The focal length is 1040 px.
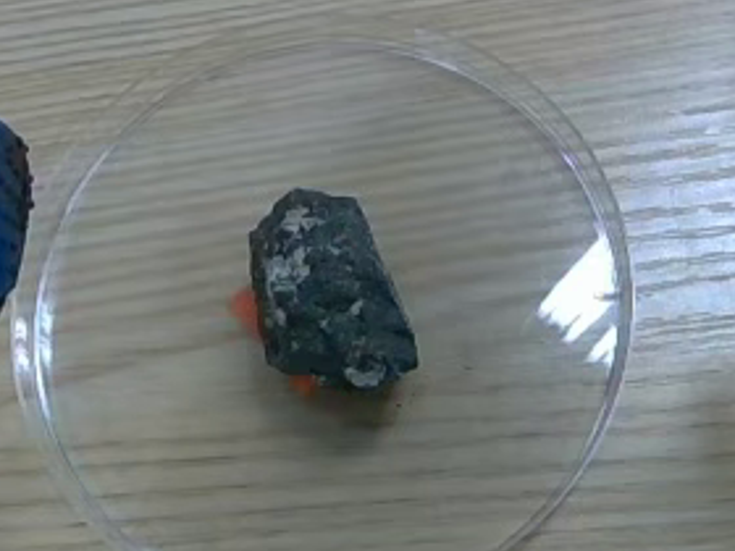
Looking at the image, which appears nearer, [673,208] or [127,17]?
[673,208]

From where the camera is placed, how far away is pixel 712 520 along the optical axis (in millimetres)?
145

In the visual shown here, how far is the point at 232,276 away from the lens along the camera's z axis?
0.16 metres

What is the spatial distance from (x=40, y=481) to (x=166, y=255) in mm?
39

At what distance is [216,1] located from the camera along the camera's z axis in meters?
0.18

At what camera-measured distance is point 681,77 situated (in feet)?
0.55

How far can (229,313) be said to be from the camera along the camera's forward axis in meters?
0.16

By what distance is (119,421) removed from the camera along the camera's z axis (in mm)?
157

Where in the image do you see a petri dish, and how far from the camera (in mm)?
(98,489), 154 mm

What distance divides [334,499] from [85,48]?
9.0 centimetres

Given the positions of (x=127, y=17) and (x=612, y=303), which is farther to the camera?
(x=127, y=17)

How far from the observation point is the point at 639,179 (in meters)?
0.16

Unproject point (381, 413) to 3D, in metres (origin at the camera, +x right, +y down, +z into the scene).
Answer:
(0.002, 0.020, 0.153)

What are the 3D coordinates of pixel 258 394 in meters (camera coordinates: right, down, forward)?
(-0.016, 0.017, 0.156)

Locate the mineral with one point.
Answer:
[332,295]

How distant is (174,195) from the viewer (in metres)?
0.17

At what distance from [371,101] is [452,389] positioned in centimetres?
5.0
